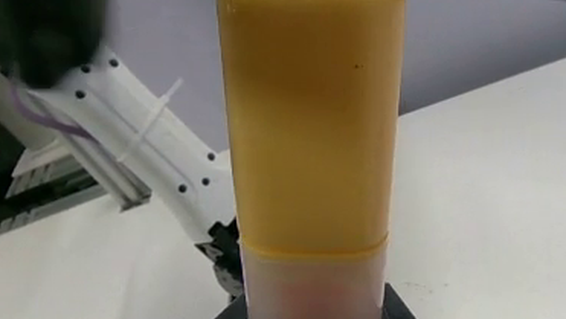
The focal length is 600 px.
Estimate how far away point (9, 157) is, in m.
1.547
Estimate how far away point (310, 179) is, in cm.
8.3
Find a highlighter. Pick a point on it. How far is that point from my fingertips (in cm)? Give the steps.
Where the fingertips would meet: pixel (320, 295), depth ≈ 14.9 cm
Highlighter: pixel (311, 20), depth ≈ 7.2 cm
Ahead = object depth − fingertip depth = 7.2 − 14.9 = -7.7 cm
Right of the fingertips ≈ 0.2 cm
Down from the fingertips ≈ -4.3 cm
Straight-line distance = √(ahead² + right² + down²) = √((-7.7)² + 0.2² + (-4.3)²) = 8.8 cm
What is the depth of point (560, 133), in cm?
62.7
